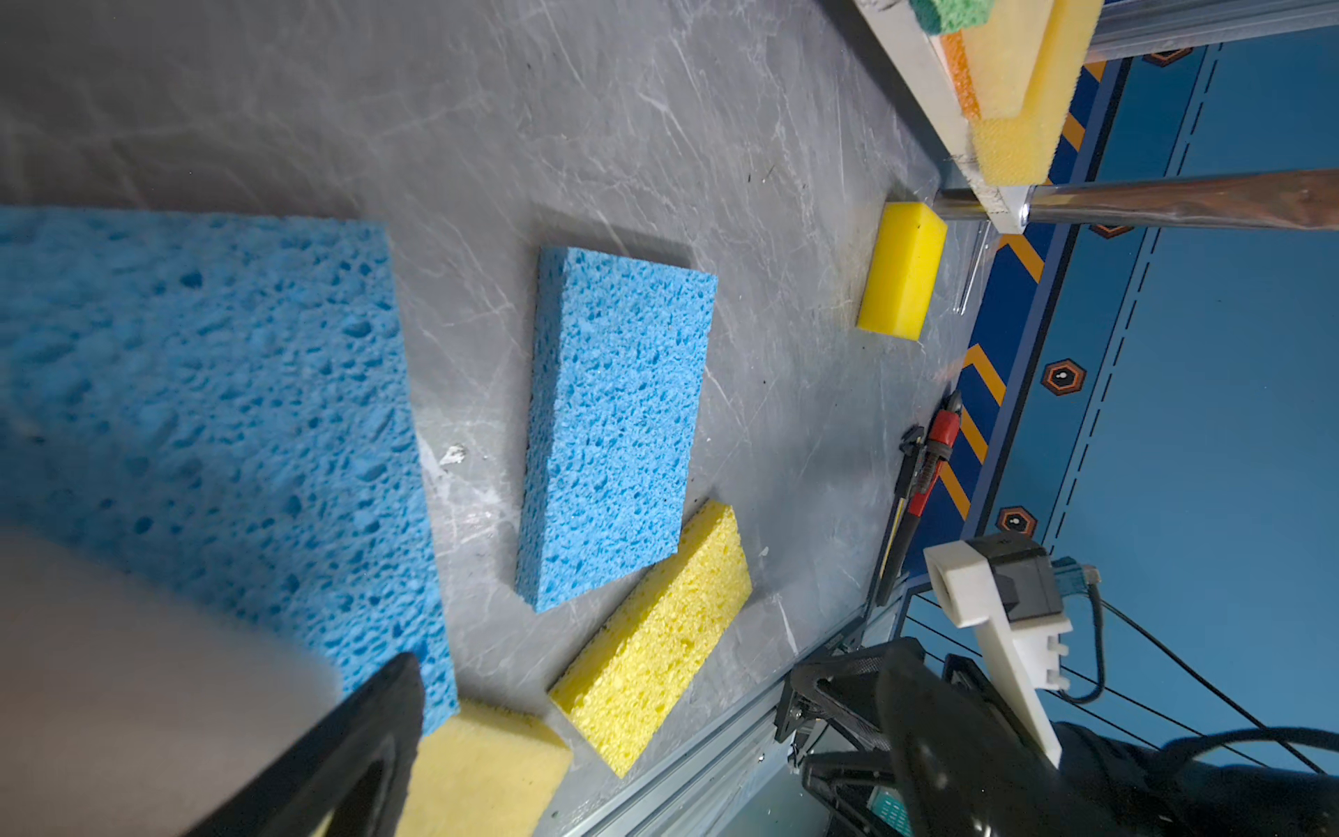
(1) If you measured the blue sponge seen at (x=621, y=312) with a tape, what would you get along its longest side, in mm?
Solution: I'd say 118mm.
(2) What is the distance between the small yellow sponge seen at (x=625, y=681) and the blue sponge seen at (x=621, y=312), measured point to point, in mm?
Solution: Roughly 161mm in a straight line.
